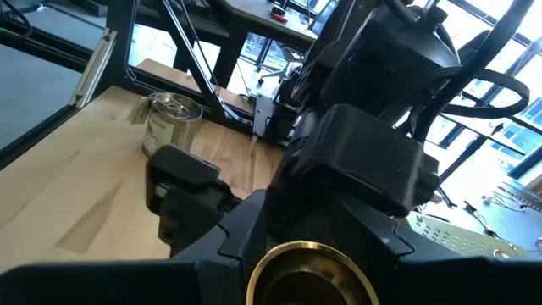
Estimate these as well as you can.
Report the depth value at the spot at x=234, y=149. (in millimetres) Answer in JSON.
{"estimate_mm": 557}

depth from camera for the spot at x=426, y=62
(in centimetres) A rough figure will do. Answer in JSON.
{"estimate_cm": 13}

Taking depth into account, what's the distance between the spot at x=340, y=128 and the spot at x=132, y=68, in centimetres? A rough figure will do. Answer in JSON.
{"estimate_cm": 61}

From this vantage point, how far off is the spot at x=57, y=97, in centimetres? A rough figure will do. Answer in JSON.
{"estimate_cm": 46}

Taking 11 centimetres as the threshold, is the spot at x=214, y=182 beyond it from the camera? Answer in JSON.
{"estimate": true}

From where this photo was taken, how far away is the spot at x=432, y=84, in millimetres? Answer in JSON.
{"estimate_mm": 140}

